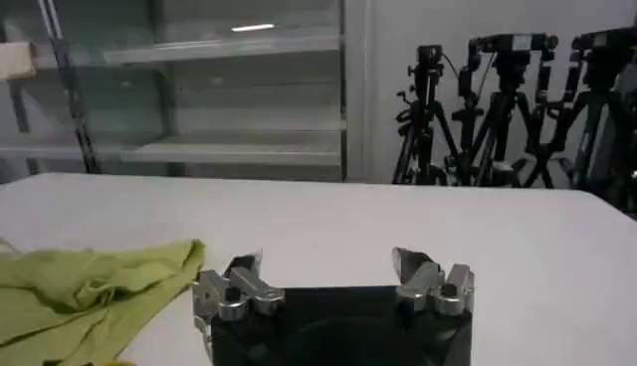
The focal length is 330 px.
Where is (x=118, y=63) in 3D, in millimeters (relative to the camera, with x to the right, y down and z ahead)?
(-761, -472, 1220)

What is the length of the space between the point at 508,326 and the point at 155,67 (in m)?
1.649

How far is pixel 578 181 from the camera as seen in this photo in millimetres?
1021

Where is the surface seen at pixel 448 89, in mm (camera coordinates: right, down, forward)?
(556, -443, 1451)

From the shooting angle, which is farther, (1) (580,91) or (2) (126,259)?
(1) (580,91)

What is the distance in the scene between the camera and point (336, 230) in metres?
0.460

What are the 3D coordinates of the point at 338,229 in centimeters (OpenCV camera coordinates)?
(2.3, 5.6, 46.3)

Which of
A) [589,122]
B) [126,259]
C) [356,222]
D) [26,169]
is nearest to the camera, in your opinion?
[126,259]

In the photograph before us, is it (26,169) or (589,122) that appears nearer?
(589,122)

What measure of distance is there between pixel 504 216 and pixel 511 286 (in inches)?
7.07

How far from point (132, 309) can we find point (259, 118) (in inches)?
49.98

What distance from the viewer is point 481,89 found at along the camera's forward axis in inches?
51.77

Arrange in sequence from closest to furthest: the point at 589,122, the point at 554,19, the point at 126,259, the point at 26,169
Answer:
1. the point at 126,259
2. the point at 589,122
3. the point at 554,19
4. the point at 26,169

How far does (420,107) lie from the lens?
1.092 m

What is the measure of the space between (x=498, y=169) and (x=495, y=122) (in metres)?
0.168

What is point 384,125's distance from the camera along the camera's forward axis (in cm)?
153.2

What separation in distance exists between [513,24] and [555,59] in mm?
232

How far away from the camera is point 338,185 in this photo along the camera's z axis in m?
0.634

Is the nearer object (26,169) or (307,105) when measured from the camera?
(307,105)

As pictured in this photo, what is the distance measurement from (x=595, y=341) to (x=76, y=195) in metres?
0.814

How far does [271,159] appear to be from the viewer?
1.130m

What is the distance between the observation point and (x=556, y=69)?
53.69 inches

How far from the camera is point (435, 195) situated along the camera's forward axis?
1.859 feet
